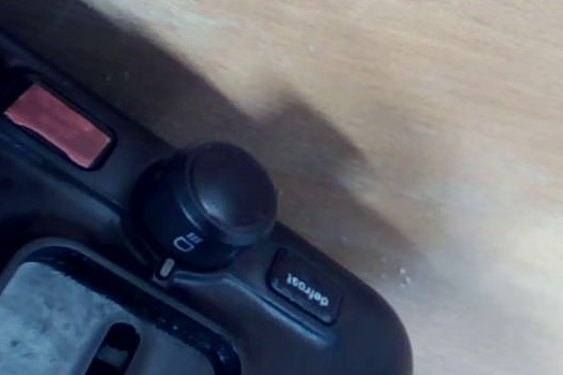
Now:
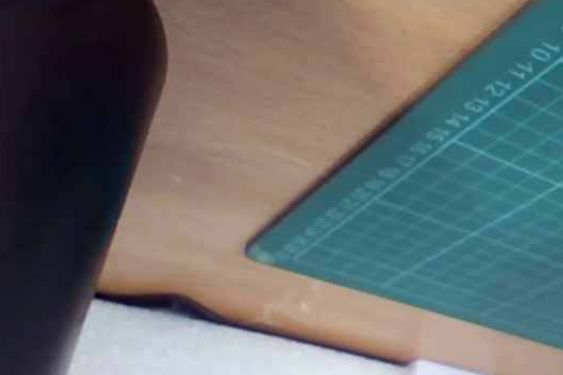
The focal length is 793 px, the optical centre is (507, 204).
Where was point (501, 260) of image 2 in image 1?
out of view
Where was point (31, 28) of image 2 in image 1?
[350, 365]
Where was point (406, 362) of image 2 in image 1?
out of view
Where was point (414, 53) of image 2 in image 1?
out of view
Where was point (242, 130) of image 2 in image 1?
out of view
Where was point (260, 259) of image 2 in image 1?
out of view
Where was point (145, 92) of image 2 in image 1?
out of view
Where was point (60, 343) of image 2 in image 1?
out of view
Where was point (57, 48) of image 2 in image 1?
out of view
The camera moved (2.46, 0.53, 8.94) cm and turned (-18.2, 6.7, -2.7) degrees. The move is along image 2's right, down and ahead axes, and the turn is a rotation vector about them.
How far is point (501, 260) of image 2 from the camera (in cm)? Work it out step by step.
In image 1: out of view, so can't triangulate
Depth: about 46.4 cm
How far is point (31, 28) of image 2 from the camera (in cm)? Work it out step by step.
In image 1: (350, 365)
Lens distortion: too large to triangulate
Depth: about 19.8 cm
